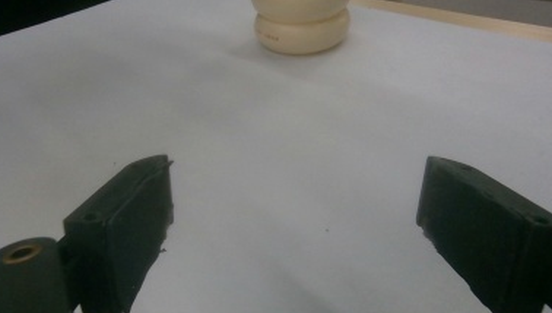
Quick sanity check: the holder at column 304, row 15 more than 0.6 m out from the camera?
No

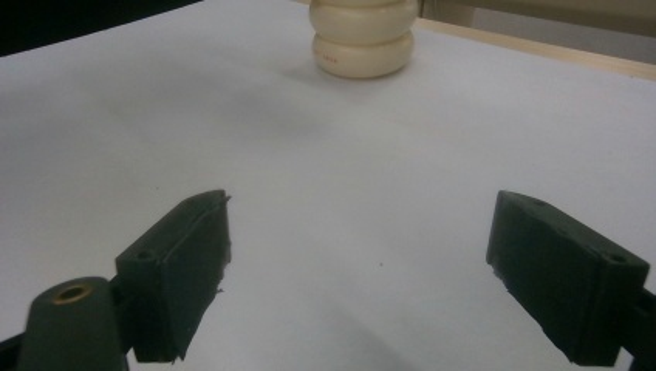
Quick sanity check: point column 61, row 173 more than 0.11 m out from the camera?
Yes

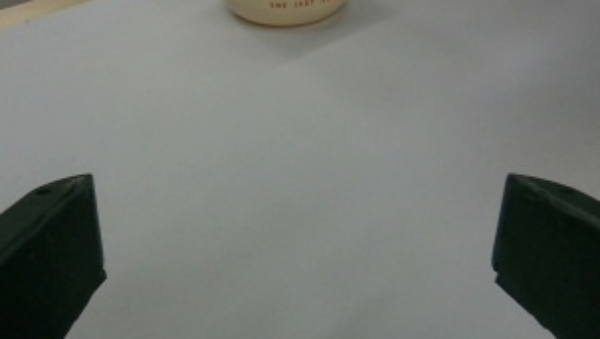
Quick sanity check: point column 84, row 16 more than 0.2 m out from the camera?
Yes

